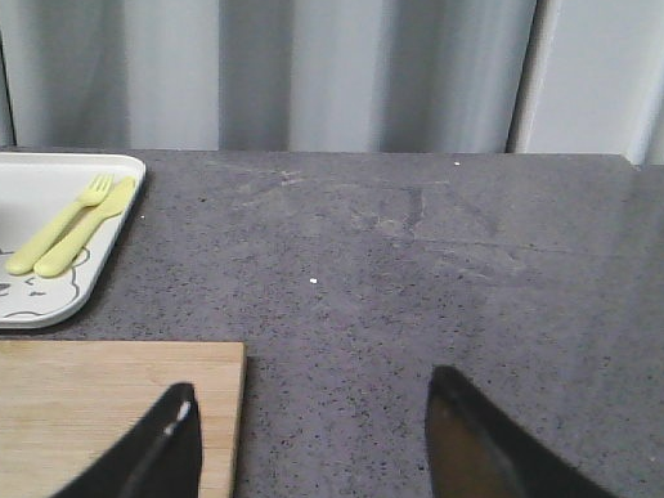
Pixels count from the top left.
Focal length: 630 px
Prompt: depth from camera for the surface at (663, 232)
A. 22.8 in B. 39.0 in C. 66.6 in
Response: A

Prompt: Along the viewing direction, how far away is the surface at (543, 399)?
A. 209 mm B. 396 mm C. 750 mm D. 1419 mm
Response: B

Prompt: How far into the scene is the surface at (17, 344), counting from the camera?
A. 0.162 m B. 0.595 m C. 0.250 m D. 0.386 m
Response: D

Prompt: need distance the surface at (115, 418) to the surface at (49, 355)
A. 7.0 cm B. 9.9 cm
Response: A

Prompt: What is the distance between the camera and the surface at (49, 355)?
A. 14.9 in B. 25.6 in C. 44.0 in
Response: A

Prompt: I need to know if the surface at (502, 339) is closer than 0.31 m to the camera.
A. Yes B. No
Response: B

